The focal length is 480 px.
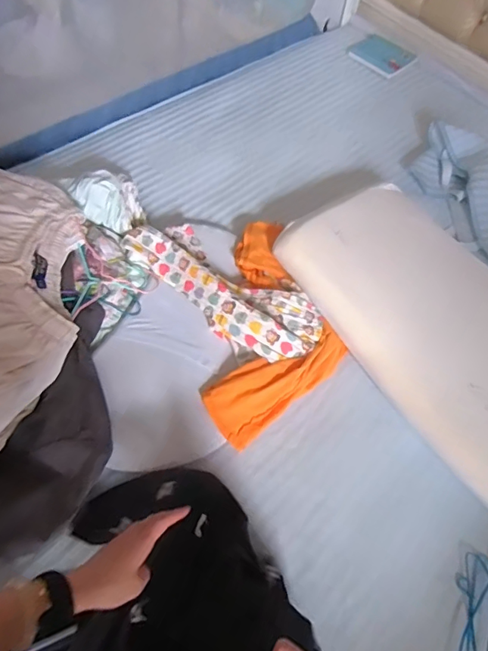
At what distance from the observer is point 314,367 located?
877 mm

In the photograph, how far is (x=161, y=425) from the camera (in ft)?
2.767

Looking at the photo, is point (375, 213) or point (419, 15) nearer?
point (375, 213)

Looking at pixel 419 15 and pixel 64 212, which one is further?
pixel 419 15

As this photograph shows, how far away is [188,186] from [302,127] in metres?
0.379

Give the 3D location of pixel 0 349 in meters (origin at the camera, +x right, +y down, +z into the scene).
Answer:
(-0.381, 0.037, 0.754)

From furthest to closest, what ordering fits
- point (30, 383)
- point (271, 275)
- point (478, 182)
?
point (478, 182), point (271, 275), point (30, 383)

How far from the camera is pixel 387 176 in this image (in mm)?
1249

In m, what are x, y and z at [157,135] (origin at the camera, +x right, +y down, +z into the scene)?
(-0.223, -0.491, 1.225)

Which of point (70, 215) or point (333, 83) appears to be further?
point (333, 83)

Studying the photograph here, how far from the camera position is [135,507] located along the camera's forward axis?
77.3 cm

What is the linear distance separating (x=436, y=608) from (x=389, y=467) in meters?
0.222

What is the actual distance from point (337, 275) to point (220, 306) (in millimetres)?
245

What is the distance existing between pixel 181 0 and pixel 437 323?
4.841 ft

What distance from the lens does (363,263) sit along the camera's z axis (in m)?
0.946

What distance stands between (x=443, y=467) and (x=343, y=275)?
1.307ft

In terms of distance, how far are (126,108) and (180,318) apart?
65.8 cm

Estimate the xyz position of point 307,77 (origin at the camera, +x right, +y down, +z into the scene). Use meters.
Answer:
(0.186, -0.729, 1.385)

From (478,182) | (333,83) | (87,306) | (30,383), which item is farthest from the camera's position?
(333,83)

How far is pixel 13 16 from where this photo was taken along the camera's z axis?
1790mm

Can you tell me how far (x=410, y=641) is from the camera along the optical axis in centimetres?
74.4

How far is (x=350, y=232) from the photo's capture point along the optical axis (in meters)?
0.971

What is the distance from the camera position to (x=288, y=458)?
86.9 centimetres
